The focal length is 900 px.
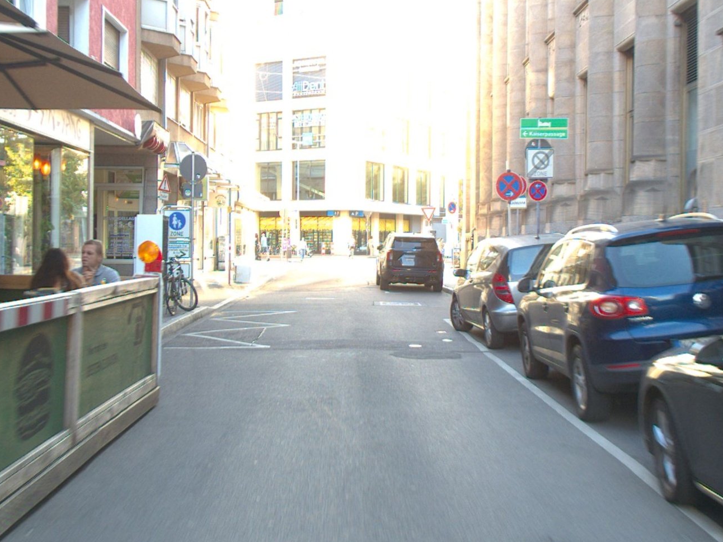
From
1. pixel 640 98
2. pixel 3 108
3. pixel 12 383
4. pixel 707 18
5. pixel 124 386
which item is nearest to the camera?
pixel 12 383

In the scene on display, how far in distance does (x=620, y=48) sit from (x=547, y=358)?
1231cm

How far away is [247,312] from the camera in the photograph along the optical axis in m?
19.4

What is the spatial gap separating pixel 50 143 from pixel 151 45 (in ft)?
27.0

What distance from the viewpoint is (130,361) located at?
7.64 meters

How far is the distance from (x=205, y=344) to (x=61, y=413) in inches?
312

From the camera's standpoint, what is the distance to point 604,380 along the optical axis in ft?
25.0

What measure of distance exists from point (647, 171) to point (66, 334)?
44.4 feet

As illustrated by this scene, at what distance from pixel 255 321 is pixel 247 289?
10806 mm

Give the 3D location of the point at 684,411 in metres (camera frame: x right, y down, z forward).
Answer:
(1.89, 0.78, 5.30)

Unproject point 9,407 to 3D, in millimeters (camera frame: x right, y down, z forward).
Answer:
(-1895, 699, 4895)

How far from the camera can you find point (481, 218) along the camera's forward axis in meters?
37.2

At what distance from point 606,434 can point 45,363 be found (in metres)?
4.43

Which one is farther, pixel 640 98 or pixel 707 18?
pixel 640 98

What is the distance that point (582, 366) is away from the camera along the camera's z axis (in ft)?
27.2

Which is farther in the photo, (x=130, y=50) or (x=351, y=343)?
(x=130, y=50)

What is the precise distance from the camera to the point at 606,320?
7.47 meters

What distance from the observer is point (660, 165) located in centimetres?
1692

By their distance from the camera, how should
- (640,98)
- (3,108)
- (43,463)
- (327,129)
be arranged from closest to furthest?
(43,463) → (3,108) → (640,98) → (327,129)

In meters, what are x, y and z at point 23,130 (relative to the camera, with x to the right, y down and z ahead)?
(-6.07, -2.40, 16.16)

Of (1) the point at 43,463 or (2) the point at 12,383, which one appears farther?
(1) the point at 43,463

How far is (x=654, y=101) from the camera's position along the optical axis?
16.9 m

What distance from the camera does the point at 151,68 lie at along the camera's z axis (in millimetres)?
26837
